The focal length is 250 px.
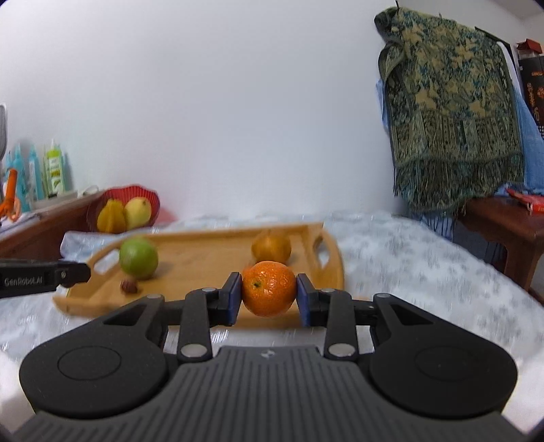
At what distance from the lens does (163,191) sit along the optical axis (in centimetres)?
76.6

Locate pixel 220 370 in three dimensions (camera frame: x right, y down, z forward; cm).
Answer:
(-1.1, 3.5, 4.9)

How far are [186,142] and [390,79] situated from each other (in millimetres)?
656

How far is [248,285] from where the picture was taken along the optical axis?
12.8 centimetres

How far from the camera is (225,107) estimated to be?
0.70 metres

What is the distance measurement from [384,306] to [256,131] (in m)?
0.70

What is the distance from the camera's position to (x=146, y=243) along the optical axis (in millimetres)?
328

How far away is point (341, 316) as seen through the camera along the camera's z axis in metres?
0.08

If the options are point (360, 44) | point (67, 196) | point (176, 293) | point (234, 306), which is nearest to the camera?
point (234, 306)

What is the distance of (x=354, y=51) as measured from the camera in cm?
64.1

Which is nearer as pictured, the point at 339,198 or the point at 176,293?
the point at 176,293

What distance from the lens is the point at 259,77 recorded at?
0.68 m

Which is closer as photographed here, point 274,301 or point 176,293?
point 274,301

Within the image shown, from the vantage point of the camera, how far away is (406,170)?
61.5cm

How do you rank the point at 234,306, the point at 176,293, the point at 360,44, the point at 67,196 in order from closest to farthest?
the point at 234,306 < the point at 176,293 < the point at 67,196 < the point at 360,44

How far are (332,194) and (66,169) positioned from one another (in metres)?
0.99

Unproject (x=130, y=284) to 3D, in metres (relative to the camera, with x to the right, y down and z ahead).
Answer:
(-0.180, 0.088, 0.286)

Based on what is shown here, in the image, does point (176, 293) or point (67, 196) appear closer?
point (176, 293)

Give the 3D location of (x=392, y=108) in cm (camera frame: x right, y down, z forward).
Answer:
(37.4, -32.5, 65.2)

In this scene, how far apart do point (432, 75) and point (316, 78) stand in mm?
362

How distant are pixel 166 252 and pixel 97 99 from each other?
0.69 metres

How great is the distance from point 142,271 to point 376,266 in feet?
1.07

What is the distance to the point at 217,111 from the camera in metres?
0.70
